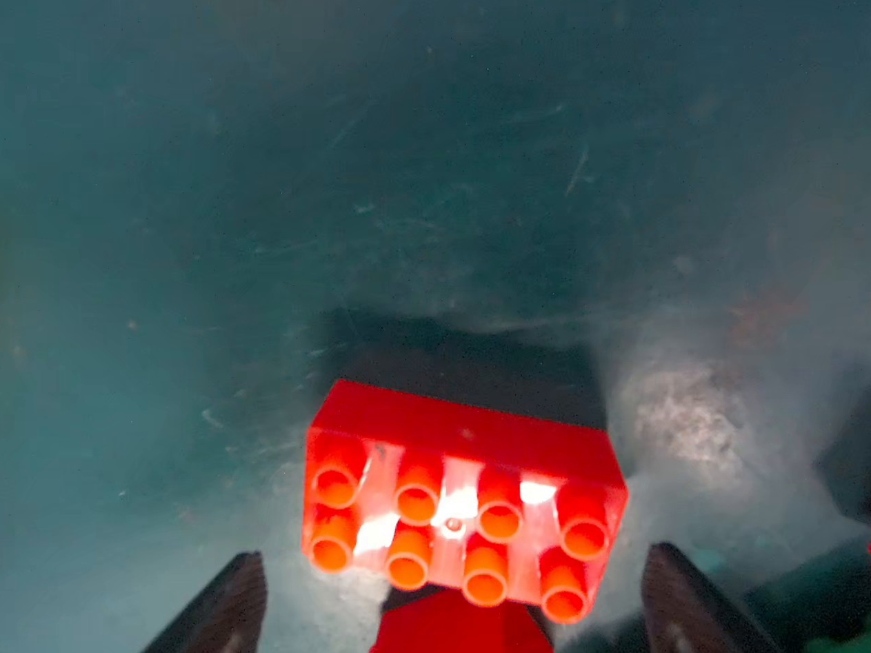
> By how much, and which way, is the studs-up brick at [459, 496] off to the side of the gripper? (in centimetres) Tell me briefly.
0.6 cm to the right.
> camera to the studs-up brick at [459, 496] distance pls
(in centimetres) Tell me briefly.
Roughly 9.2 cm from the viewpoint.
